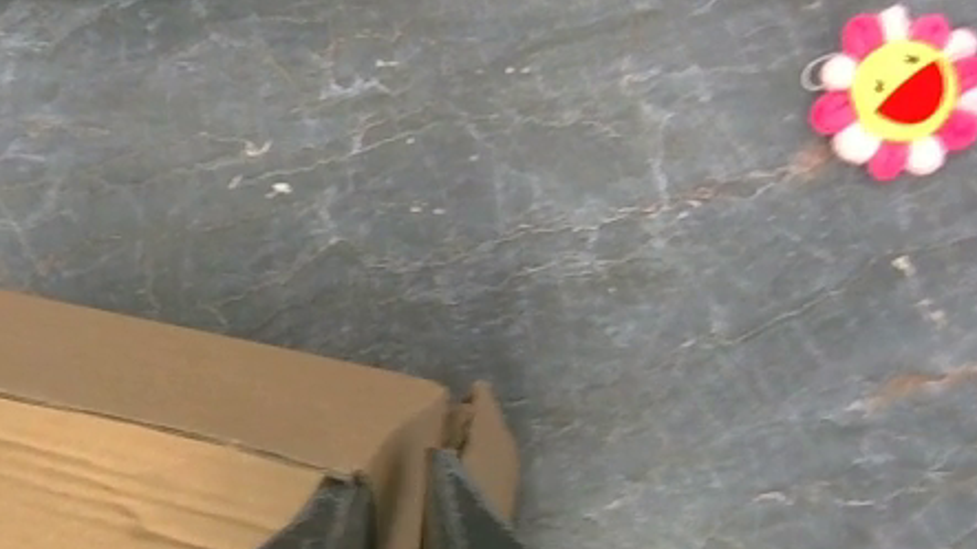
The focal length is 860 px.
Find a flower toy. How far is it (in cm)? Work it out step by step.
Position in the image: (907, 95)
Opposite edges: (846, 159), (955, 29)
Size in pixels = sqrt((955 - 846)^2 + (159 - 29)^2) = 170 px
Real size: about 6.6 cm
Depth = focal length * real size / size in pixels = 860 * 6.6 / 170 = 33.4 cm
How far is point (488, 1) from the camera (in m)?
0.399
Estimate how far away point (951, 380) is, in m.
0.334
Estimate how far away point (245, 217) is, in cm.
39.8
